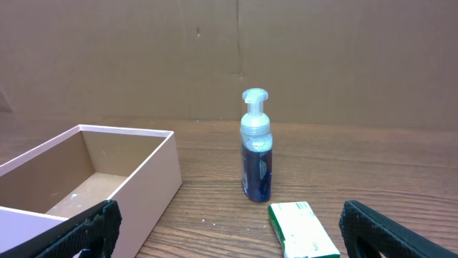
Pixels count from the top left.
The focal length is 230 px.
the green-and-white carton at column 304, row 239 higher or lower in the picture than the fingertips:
Lower
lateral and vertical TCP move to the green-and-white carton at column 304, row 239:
Right by 8.7 cm; down by 15.1 cm
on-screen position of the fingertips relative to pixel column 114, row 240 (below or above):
Above
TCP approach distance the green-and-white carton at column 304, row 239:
11.4 cm
